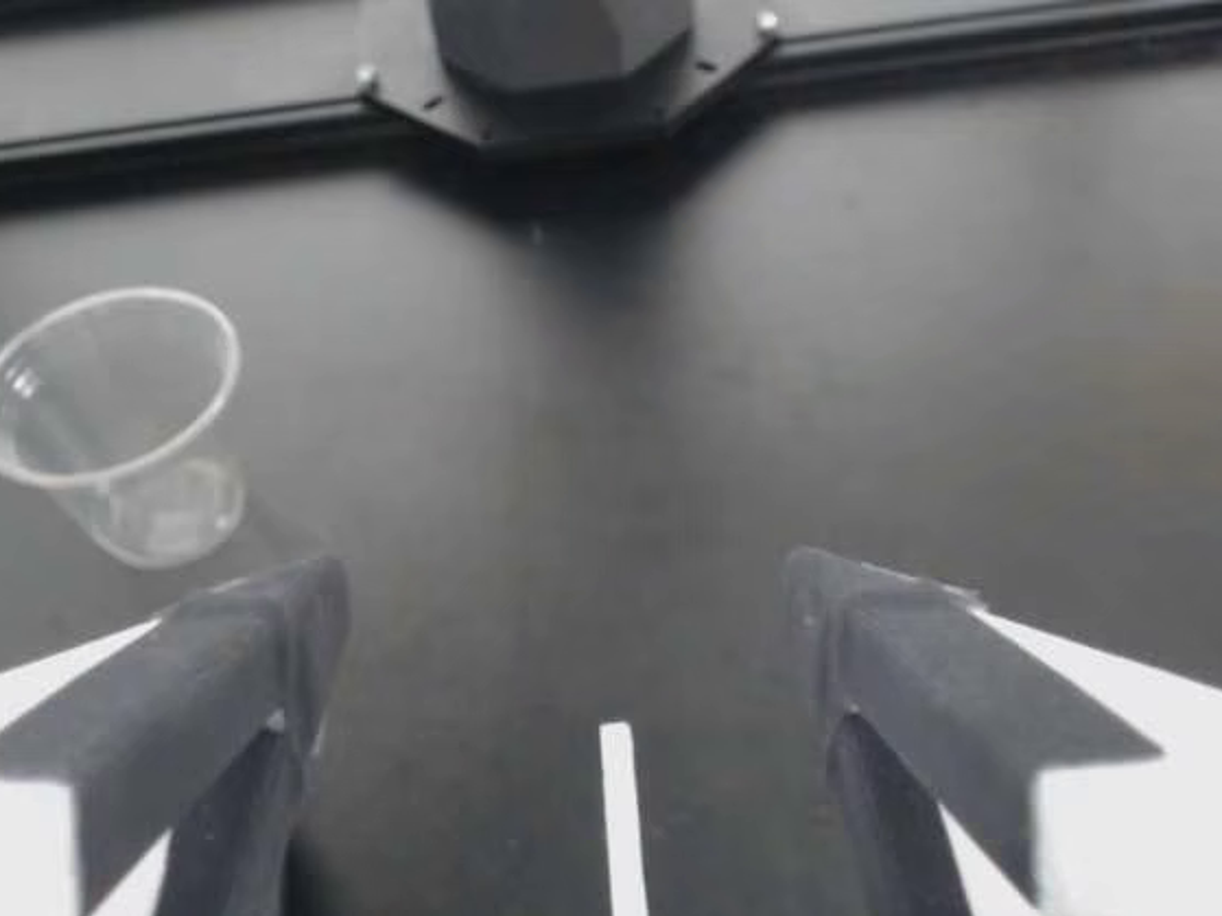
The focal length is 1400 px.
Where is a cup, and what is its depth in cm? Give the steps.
Pixel: (114, 429)
Edges: (101, 293), (110, 550)
Size in the image = sqrt((110 - 101)**2 + (550 - 293)**2) = 257 px
Real size ~ 9.2 cm
Distance from the camera = focal length * real size / size in the image = 1400 * 9.2 / 257 = 50.1 cm
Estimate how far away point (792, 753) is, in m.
0.429
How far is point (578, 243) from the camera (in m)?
0.596
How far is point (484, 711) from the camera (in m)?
0.451
